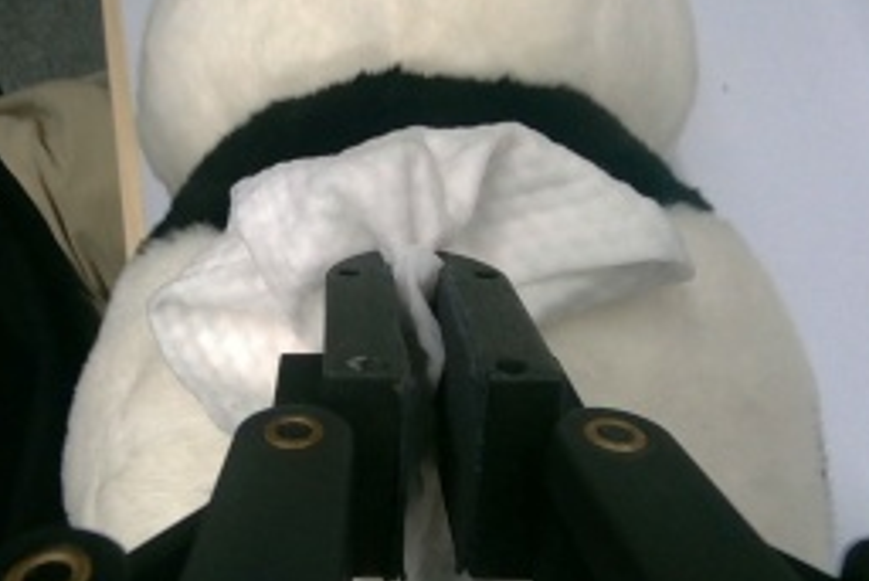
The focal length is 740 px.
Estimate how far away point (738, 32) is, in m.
0.264
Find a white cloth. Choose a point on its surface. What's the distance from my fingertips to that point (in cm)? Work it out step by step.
Where the fingertips would meet: at (394, 301), depth ≈ 11.2 cm
White cloth: at (483, 195), depth ≈ 12.1 cm
Forward = object depth - fingertip depth = 12.1 - 11.2 = 0.9 cm
Right of the fingertips ≈ 1.5 cm
Down from the fingertips ≈ -1.7 cm
Straight-line distance = √(forward² + right² + down²) = √(0.9² + 1.5² + (-1.7)²) = 2.4 cm
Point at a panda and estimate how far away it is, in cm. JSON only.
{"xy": [422, 28], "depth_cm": 15.6}
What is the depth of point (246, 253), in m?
0.117
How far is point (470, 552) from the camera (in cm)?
7.7
